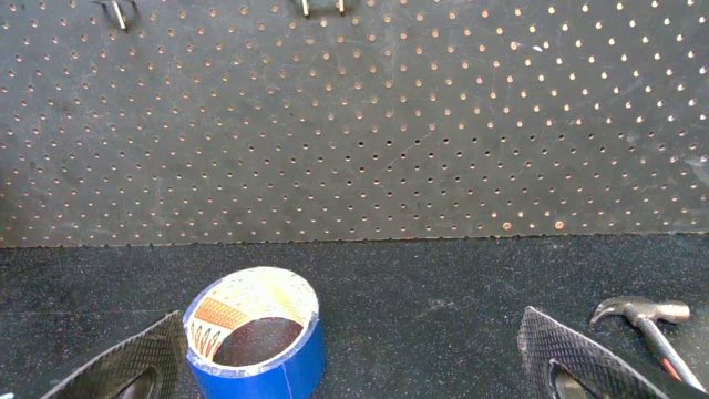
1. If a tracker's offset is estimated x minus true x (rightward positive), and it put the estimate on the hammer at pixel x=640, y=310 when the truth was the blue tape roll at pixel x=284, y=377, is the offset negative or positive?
positive
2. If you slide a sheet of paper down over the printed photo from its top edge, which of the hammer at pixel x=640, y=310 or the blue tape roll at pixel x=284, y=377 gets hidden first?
the hammer
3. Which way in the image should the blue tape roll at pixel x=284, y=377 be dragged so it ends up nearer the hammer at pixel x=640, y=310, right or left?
right
